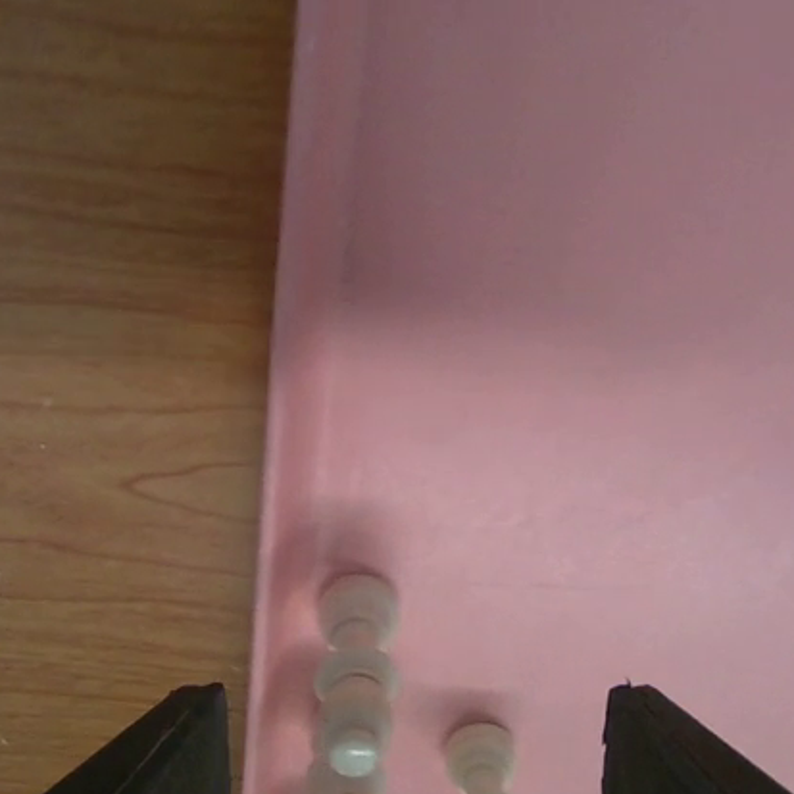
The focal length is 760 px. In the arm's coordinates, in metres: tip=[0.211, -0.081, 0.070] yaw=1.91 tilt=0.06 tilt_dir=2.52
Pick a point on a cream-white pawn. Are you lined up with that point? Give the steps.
Cream-white pawn: at (358, 610)
Going straight down, the gripper lands at: (404, 521)
Gap right in the image ≈ -0.010 m
Gap up in the image ≈ -0.017 m
Image right, in the arm's axes = (cos(yaw), sin(yaw)) = (cos(1.91), sin(1.91)) = (-0.333, 0.943)
Image up, in the arm's axes = (-sin(yaw), cos(yaw)) = (-0.943, -0.333)
Move = gap right × image right + gap up × image up = -0.010 × (-0.333, 0.943) + (-0.017) × (-0.943, -0.333) = (0.019, -0.004) m
New position = tip + move = (0.211, -0.081) + (0.019, -0.004) = (0.230, -0.085) m
Distance to move = √(0.019² + (-0.004)²) = 0.019 m
Lined up (within 0.02 m)? 0.019 < 0.02, so yes
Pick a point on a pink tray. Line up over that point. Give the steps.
Pink tray: at (654, 362)
Going straight down, the gripper lands at: (404, 521)
Gap right in the image ≈ 0.045 m
Gap up in the image ≈ 0.032 m
Image right, in the arm's axes = (cos(yaw), sin(yaw)) = (cos(1.91), sin(1.91)) = (-0.333, 0.943)
Image up, in the arm's axes = (-sin(yaw), cos(yaw)) = (-0.943, -0.333)
Move = gap right × image right + gap up × image up = 0.045 × (-0.333, 0.943) + 0.032 × (-0.943, -0.333) = (-0.045, 0.032) m
New position = tip + move = (0.211, -0.081) + (-0.045, 0.032) = (0.166, -0.049) m
Distance to move = √((-0.045)² + 0.032²) = 0.055 m
Already lined up (within 0.02 m)? 0.055 ≥ 0.02, so no
